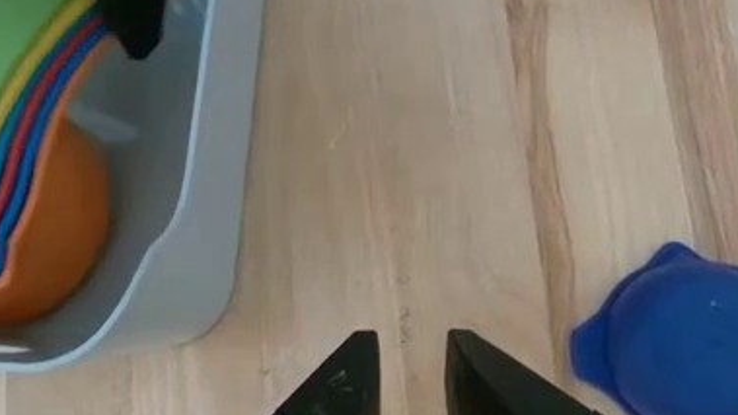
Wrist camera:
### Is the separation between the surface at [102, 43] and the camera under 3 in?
no

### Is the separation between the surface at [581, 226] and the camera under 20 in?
yes

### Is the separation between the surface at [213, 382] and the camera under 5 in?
no

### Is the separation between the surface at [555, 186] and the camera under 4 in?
no

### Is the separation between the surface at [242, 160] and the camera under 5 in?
no

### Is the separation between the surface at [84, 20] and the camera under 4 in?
no

